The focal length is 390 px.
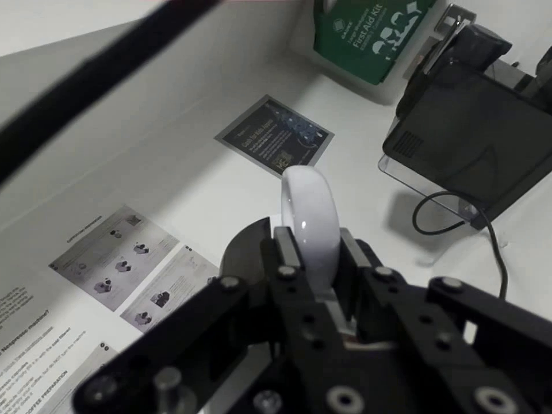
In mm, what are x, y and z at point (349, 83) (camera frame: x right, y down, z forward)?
(247, -425, 1383)

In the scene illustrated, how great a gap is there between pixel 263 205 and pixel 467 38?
1.435 ft

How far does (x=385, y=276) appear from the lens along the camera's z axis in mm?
130

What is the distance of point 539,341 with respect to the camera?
10.3 cm

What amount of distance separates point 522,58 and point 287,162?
75.4 cm

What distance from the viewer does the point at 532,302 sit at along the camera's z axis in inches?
20.64

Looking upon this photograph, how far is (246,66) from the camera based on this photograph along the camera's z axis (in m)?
1.13

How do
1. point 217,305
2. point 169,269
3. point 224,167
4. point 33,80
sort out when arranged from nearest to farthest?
point 217,305
point 33,80
point 169,269
point 224,167

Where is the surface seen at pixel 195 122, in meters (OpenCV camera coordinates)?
(-0.187, -0.197, 0.900)

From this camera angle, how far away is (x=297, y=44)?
1.37 meters

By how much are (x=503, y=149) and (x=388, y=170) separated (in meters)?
0.18

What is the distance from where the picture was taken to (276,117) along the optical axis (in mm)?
1055

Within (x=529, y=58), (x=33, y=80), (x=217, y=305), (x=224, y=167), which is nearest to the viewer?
(x=217, y=305)

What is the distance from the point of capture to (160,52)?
2.229ft

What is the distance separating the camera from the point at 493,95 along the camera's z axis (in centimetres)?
64.1

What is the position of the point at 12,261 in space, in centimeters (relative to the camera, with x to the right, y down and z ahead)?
(-36.9, 7.6, 51.6)

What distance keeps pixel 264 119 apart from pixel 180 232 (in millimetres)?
468

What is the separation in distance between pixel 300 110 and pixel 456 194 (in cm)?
52.2

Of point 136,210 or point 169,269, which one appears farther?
point 136,210

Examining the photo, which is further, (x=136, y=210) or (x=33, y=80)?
(x=136, y=210)

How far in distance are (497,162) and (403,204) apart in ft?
1.04

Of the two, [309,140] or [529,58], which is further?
[529,58]

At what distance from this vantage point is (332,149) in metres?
1.05
